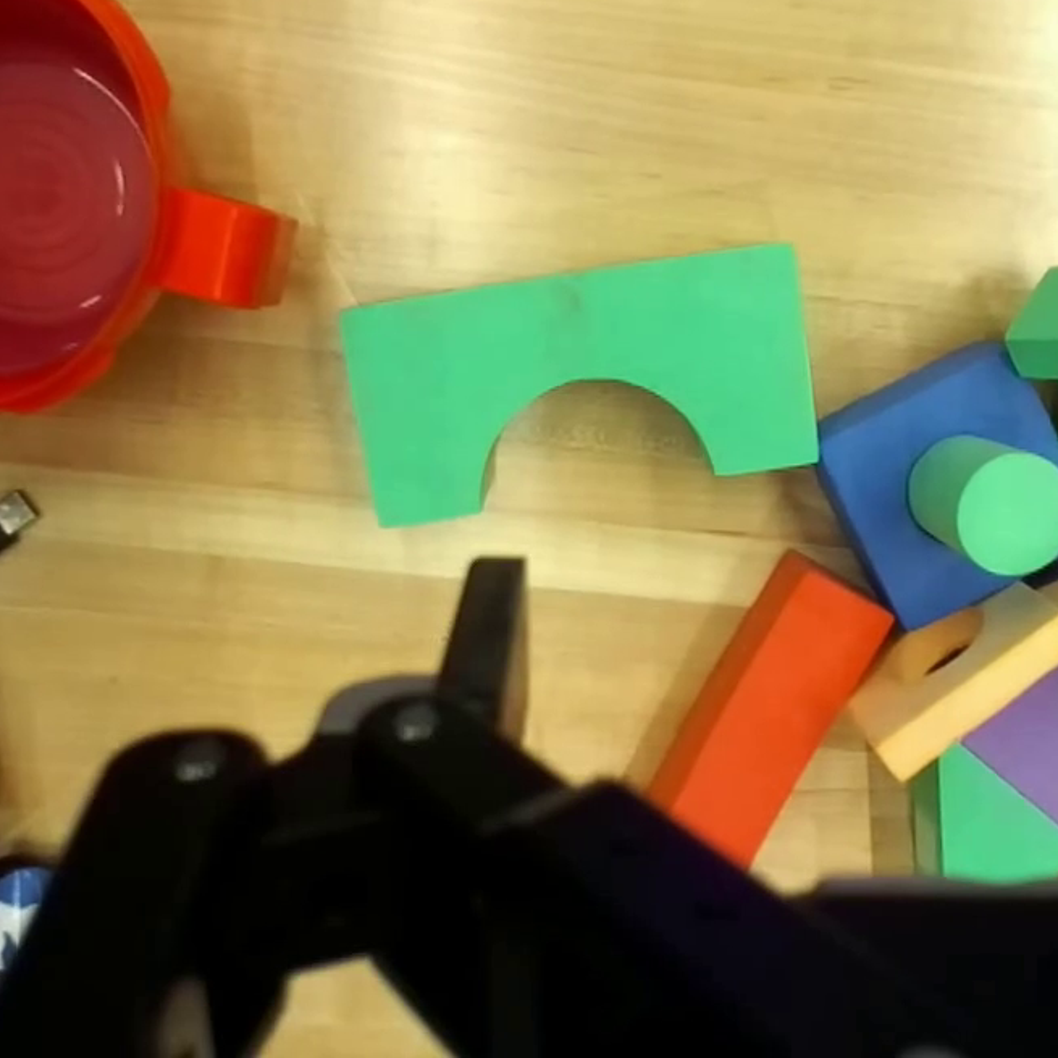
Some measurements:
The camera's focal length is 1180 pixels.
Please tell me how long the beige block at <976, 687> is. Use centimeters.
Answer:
About 7.7 centimeters, I think.
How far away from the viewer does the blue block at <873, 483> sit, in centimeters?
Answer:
Roughly 40.5 centimeters from the viewpoint.
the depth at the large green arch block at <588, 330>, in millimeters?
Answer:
391 millimeters or so.
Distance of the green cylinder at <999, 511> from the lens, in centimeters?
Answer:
Approximately 35.9 centimeters.
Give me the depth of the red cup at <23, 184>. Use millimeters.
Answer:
Estimated at 405 millimeters.
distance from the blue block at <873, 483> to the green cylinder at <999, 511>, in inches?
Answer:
Estimated: 2.2 inches.
